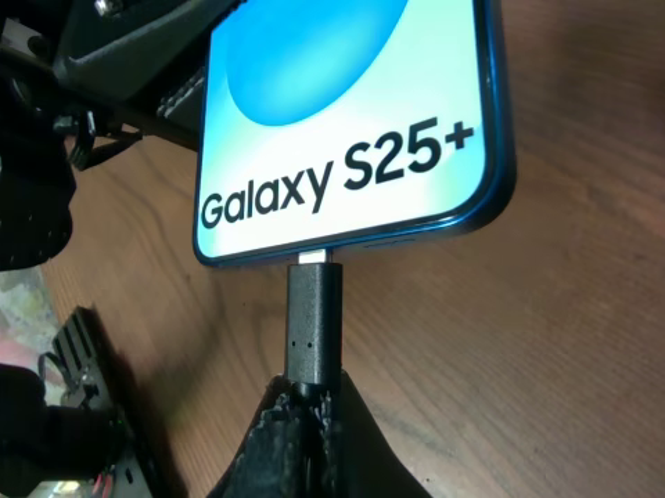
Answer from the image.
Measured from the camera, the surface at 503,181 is 0.072 meters away.
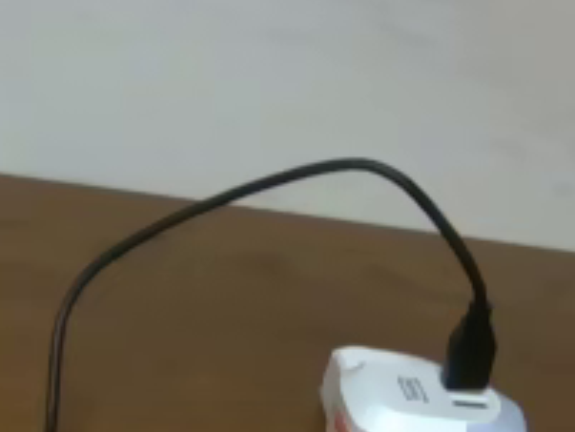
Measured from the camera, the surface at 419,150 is 0.636 meters away.
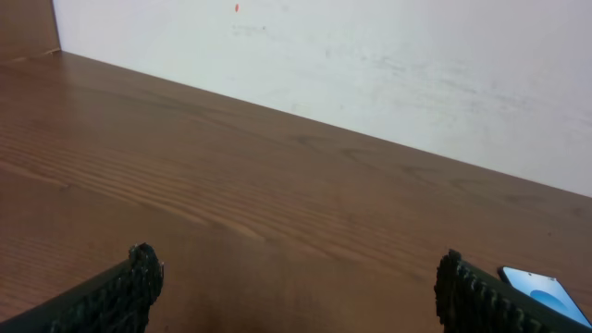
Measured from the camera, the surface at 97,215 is 0.300 meters away.
